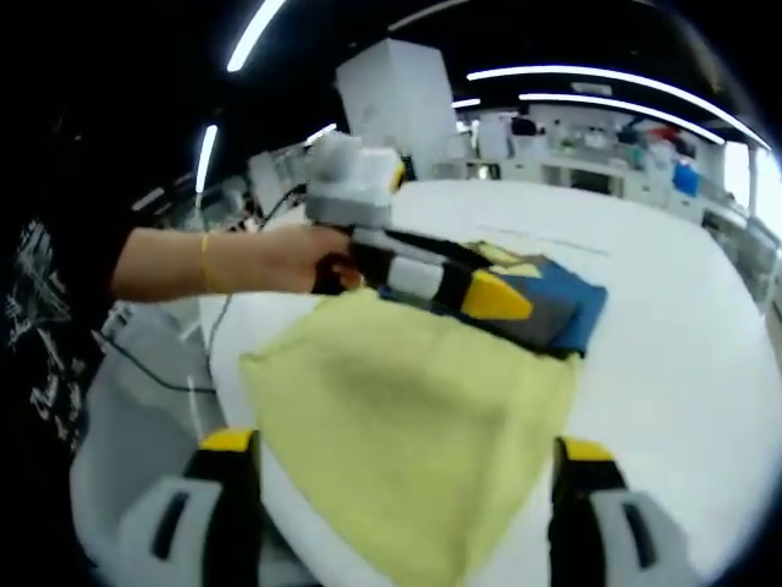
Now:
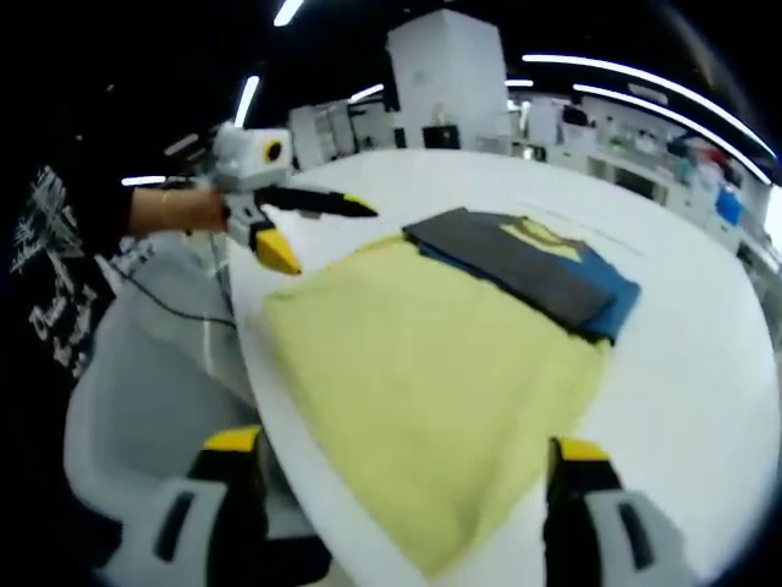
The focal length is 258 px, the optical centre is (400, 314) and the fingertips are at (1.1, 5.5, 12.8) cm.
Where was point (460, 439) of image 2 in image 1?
[439, 477]
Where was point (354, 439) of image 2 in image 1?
[337, 488]
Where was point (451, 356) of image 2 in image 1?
[420, 398]
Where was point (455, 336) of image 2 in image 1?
[422, 378]
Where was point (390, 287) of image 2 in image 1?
[355, 337]
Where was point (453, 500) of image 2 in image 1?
[441, 535]
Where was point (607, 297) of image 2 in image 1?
[573, 308]
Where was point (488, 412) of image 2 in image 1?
[463, 448]
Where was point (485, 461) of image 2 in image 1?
[469, 492]
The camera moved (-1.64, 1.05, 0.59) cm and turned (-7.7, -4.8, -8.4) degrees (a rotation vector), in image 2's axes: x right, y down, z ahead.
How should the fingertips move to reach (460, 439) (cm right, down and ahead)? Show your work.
Match in image 1: (439, 477)
Lens distortion: too large to triangulate
Depth by eye ≈ 16.3 cm
Right of the camera ≈ 4.2 cm
Down from the camera ≈ 8.8 cm
From the fingertips = (right, down, depth) − fingertips = (4.2, 8.8, 16.3) − (1.1, 5.5, 12.8) = (3.1, 3.3, 3.5) cm
Between the fingers? no
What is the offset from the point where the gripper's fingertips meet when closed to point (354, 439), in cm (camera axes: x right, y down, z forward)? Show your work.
Match in image 1: (337, 488)
Lens distortion: too large to triangulate
Depth by eye ≈ 17.6 cm
Right of the camera ≈ -3.5 cm
Down from the camera ≈ 9.4 cm
From the fingertips = (right, down, depth) − fingertips = (-3.5, 9.4, 17.6) − (1.1, 5.5, 12.8) = (-4.6, 3.9, 4.8) cm
Between the fingers? no
